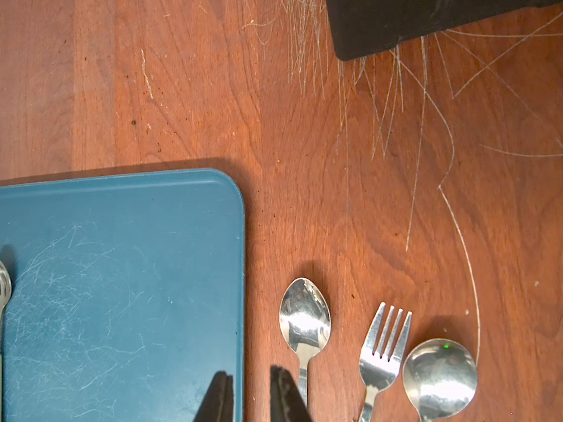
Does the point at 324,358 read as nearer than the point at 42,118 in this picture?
Yes

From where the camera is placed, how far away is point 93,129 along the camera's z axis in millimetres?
286

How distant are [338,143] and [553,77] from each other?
0.12 metres

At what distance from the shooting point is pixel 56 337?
0.26m

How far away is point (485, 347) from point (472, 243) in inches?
2.23

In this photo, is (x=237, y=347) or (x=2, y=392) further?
(x=2, y=392)

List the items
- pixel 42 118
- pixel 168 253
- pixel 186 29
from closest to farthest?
pixel 168 253
pixel 186 29
pixel 42 118

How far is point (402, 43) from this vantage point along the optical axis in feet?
0.70

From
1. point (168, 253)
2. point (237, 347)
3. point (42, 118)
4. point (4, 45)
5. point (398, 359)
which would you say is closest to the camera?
point (398, 359)

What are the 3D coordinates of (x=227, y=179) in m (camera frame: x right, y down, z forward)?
(-0.043, -0.023, 0.229)

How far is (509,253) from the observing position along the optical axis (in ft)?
0.60

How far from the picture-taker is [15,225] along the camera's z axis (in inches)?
11.67

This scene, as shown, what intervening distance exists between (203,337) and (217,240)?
0.239 ft

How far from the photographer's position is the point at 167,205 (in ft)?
0.81

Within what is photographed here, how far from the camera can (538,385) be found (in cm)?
17.1

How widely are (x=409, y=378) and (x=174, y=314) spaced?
6.83 inches

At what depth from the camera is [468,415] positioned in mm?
177

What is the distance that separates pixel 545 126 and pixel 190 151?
241 mm

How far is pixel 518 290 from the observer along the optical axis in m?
0.18

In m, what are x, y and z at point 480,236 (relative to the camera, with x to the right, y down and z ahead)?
(0.118, 0.015, 0.188)

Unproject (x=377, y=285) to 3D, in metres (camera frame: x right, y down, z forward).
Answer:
(0.062, 0.046, 0.199)

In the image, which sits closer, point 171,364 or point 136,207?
point 171,364

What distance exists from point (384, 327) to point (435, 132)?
0.399 feet
